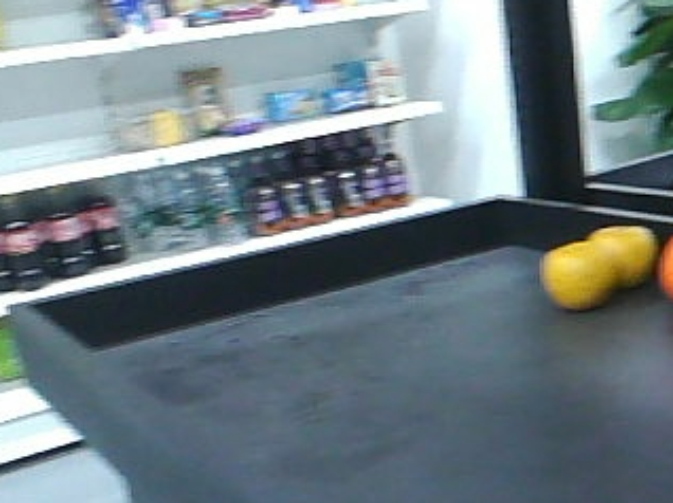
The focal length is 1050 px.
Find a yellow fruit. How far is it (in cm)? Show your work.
Pixel: (631, 246)
Edge pixels: (615, 226), (649, 279)
Apparent size = √((649 - 615)² + (279 - 226)²) = 63 px
Actual size ≈ 7.7 cm
Distance from the camera = focal length · actual size / apparent size = 1050 · 7.7 / 63 = 128.3 cm
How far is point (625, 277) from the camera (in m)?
1.249
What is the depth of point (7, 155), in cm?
301.0
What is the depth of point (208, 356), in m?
1.204
